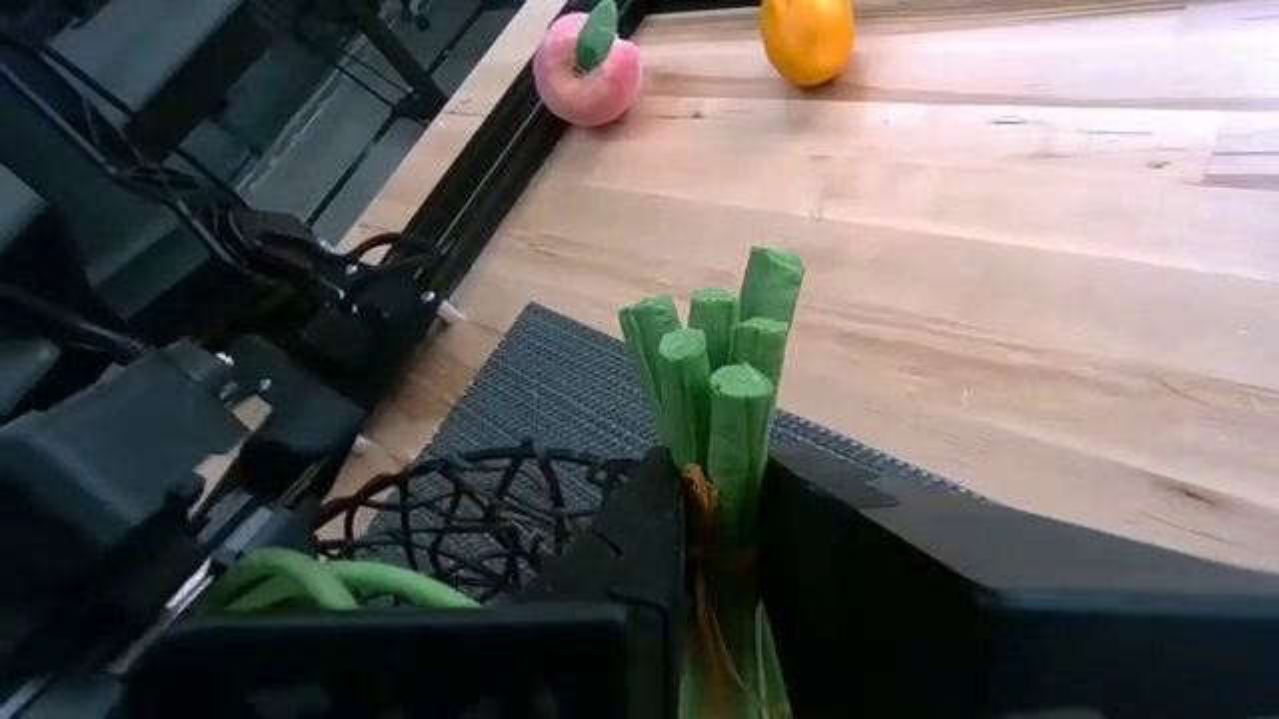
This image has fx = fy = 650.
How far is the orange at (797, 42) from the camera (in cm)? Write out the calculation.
Real size ≈ 5.2 cm
Edges: (764, 42), (852, 42)
Size in pixels = 852 - 764 = 88 px
Depth = focal length * real size / size in pixels = 650 * 5.2 / 88 = 38.4 cm
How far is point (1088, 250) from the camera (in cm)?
28.3
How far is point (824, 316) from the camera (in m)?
0.325
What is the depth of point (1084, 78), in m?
0.328
